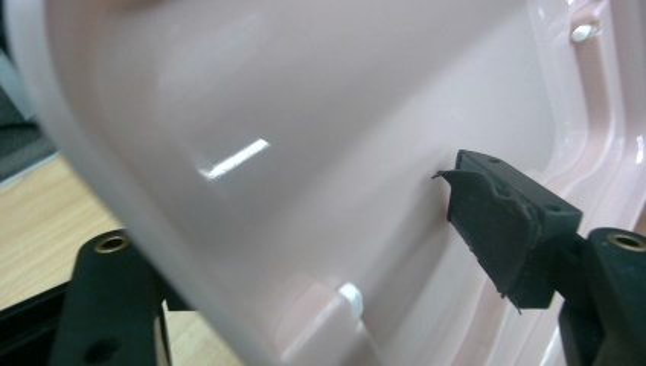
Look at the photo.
> Check: the surface at [17, 279] nearer than 33 centimetres to camera? Return JSON.
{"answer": true}
> Check: the surface at [115, 298] nearer than 3 centimetres to camera? Return JSON.
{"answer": false}
> Check: the surface at [550, 134] nearer than 10 centimetres to camera? Return JSON.
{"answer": false}
> Check: the surface at [226, 133] nearer than 13 centimetres to camera? Return JSON.
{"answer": true}
> Check: the surface at [572, 234] nearer than 4 centimetres to camera? Return JSON.
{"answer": false}
